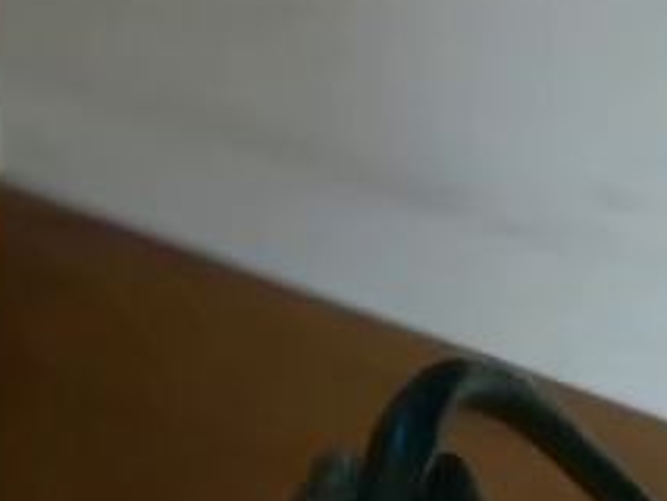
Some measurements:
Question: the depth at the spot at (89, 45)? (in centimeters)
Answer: 79.0 centimeters

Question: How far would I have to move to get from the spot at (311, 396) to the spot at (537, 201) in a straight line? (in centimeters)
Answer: 21.0 centimeters

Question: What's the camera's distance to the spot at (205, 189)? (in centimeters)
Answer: 81.9 centimeters

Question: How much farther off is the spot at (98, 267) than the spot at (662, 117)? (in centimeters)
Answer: 20.6 centimeters

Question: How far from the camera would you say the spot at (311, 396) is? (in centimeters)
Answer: 73.7 centimeters

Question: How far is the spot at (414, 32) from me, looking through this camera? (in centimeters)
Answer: 66.1 centimeters

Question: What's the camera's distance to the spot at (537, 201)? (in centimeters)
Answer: 69.2 centimeters

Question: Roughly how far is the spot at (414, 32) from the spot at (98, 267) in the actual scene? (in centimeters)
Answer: 32.6 centimeters

